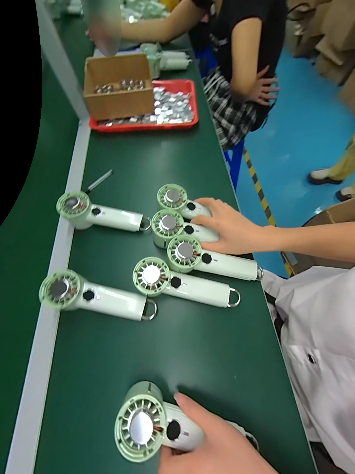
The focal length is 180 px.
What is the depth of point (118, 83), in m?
0.540
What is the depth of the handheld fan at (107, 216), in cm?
42.0
